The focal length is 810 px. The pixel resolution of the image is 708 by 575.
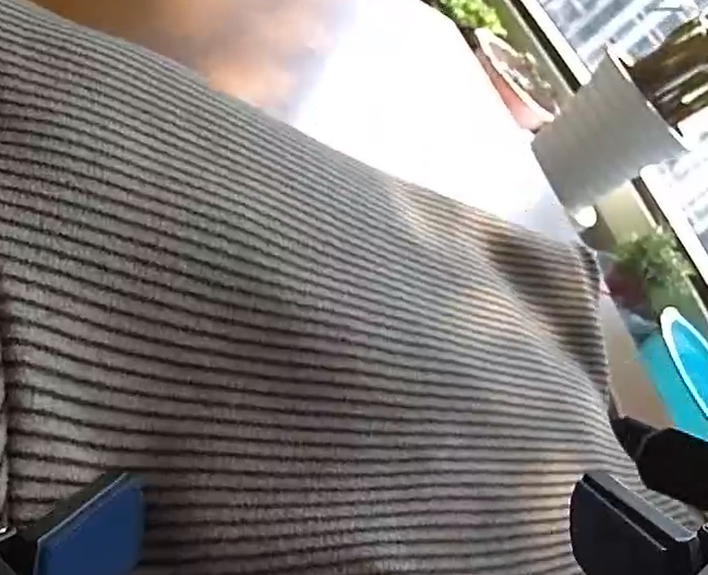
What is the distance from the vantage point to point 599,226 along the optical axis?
2.218 m

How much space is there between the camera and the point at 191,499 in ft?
0.455

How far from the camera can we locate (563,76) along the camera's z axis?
8.300 feet

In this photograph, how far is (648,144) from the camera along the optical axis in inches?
76.54

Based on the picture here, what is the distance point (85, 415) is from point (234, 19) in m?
0.279

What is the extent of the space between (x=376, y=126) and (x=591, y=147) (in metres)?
1.707

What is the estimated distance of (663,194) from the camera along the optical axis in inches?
88.01

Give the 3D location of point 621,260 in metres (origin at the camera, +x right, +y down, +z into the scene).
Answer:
(0.695, -0.071, 2.048)

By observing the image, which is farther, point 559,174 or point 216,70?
point 559,174

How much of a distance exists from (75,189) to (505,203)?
0.347 metres

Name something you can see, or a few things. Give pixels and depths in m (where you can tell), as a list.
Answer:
- blue basin (706, 380)
- potted palm (613, 134): 1.964 m

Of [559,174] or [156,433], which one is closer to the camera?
[156,433]

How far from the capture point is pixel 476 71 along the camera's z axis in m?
0.582

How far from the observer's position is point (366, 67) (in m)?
0.439

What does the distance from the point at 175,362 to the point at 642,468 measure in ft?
0.513

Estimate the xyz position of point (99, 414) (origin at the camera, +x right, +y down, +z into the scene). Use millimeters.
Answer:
(-42, 21, 129)

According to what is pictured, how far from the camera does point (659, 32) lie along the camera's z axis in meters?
2.417
